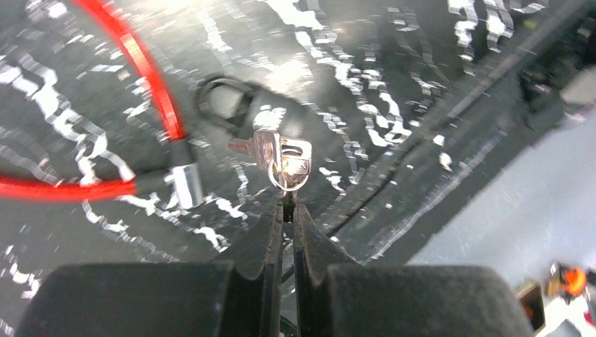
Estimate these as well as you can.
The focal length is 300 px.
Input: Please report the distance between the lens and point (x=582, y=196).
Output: 49.6 centimeters
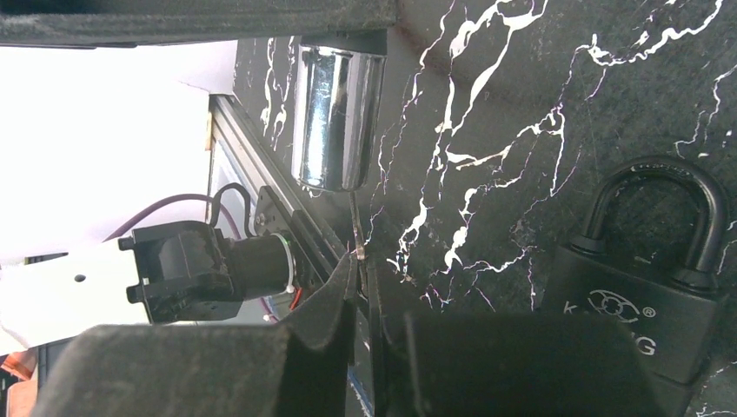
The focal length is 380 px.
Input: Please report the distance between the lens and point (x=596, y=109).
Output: 15.6 centimeters
